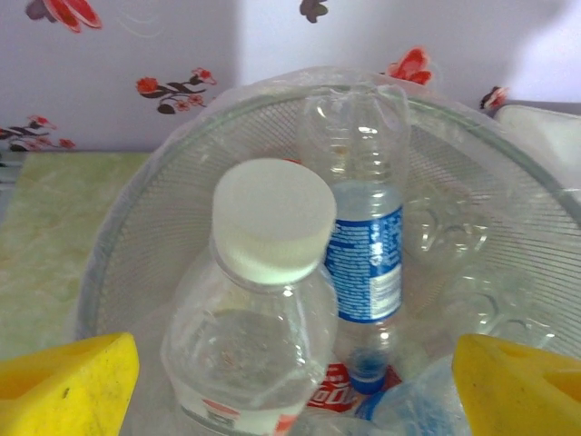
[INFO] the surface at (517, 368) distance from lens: 2.7 inches
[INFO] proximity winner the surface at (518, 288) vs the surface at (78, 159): the surface at (518, 288)
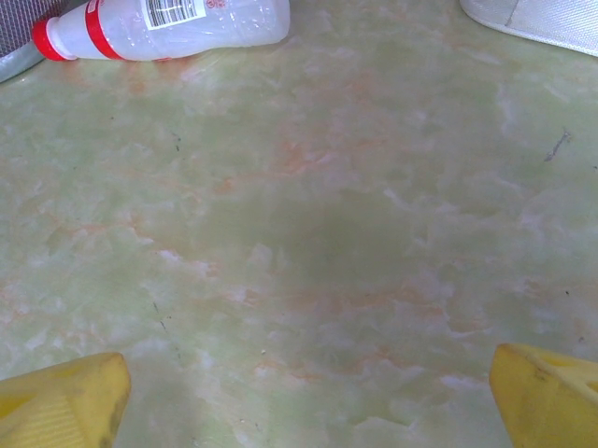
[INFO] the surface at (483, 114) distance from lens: 9.4 inches
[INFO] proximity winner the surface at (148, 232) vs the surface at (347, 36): the surface at (148, 232)
